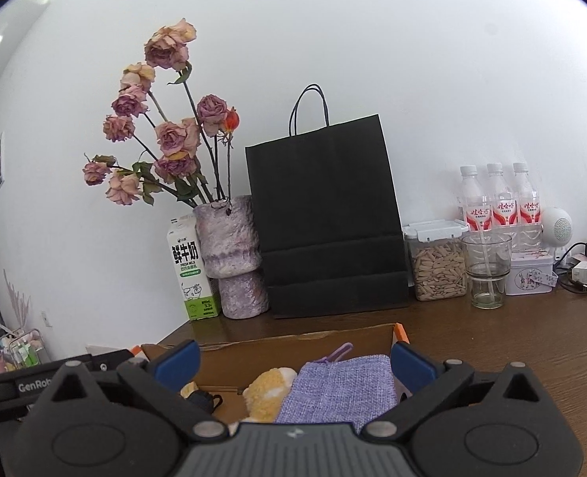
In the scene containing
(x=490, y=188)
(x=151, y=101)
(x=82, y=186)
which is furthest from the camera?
(x=82, y=186)

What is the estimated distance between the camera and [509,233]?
0.452 m

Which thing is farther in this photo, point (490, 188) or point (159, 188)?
point (159, 188)

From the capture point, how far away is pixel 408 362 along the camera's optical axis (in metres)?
0.102

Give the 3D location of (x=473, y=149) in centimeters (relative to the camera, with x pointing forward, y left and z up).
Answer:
(49.0, -35.7, 18.8)

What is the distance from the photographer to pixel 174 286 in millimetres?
752

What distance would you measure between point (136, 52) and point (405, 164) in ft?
2.699

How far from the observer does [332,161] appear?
1.578 feet

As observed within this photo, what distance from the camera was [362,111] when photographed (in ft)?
1.787

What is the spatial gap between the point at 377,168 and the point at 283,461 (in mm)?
453

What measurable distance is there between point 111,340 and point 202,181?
807mm

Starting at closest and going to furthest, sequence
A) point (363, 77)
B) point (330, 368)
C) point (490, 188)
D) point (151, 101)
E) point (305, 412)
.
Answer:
1. point (305, 412)
2. point (330, 368)
3. point (490, 188)
4. point (363, 77)
5. point (151, 101)

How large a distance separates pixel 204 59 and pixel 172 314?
2.295ft

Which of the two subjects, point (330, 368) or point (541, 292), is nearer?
point (330, 368)

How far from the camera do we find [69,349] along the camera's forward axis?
1.046m

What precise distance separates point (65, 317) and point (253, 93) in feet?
3.980

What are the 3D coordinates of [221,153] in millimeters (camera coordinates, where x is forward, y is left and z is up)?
(571, 146, 177)

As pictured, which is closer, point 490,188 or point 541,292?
point 541,292

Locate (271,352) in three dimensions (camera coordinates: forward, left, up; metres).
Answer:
(0.300, 0.024, -0.122)

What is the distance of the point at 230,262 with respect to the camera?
549 millimetres

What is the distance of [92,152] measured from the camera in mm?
774

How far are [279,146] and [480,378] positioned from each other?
49.4 centimetres

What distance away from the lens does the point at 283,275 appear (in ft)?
1.735
